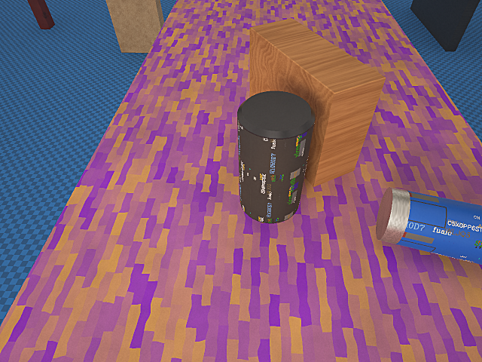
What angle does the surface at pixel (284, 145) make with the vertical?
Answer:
0 deg
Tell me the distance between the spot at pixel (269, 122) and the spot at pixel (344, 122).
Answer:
9.8 centimeters
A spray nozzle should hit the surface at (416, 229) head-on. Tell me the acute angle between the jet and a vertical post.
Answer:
59 deg
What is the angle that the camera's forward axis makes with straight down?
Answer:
43 deg
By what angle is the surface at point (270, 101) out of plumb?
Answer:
90 deg
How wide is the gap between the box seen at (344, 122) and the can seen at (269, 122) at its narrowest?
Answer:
2.3 centimeters
